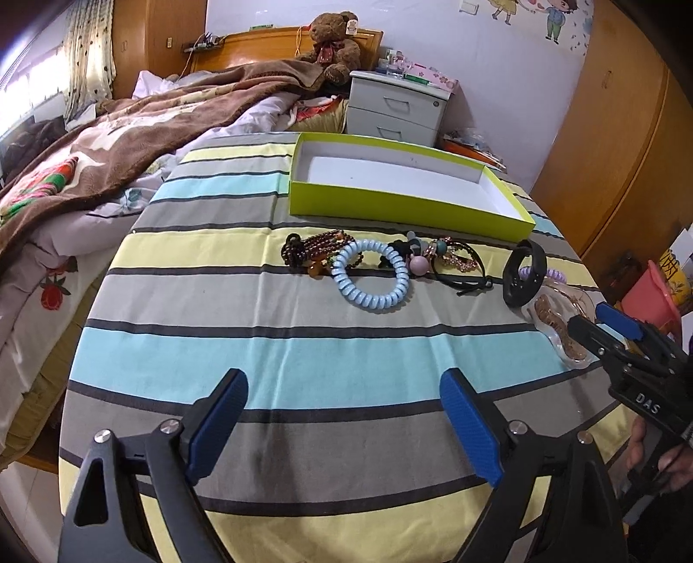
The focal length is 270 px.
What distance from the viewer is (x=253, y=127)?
545 millimetres

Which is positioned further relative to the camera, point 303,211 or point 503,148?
point 503,148

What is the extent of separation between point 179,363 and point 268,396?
5.9cm

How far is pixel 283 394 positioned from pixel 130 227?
444mm

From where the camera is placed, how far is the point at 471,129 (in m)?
1.081

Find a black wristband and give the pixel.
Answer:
[526, 277]

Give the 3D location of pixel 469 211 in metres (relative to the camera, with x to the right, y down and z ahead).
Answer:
(0.123, -0.084, 0.228)

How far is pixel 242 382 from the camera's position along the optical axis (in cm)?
10.5

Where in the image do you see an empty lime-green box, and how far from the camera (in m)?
[402,208], 0.226 m

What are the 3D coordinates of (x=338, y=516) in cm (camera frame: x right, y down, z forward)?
(-0.2, 10.7, 9.8)

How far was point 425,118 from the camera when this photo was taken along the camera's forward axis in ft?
2.718

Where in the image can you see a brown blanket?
(129, 129)

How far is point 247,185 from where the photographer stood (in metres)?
0.255

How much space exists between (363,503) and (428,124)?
44.23 inches

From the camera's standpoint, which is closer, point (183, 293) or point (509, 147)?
point (183, 293)

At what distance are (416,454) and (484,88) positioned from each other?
5.137 ft

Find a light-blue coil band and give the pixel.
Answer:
[372,277]

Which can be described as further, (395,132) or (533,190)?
(533,190)

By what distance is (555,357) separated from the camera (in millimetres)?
174

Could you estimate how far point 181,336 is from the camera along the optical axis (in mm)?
145

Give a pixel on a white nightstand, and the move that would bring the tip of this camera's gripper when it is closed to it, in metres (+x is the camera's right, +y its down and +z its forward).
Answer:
(394, 108), offset (0.203, -0.781, 0.712)

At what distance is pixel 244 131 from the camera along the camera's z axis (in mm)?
525
